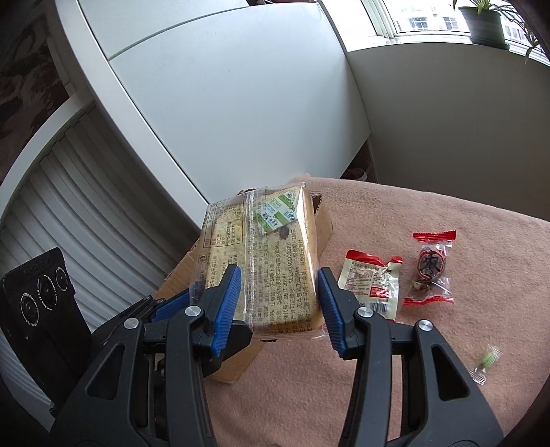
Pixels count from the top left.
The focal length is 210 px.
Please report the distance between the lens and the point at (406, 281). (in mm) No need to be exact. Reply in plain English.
The depth is 195 mm.

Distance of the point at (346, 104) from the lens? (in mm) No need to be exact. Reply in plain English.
Around 557 mm.

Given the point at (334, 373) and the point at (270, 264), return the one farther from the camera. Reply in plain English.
The point at (334, 373) is further away.

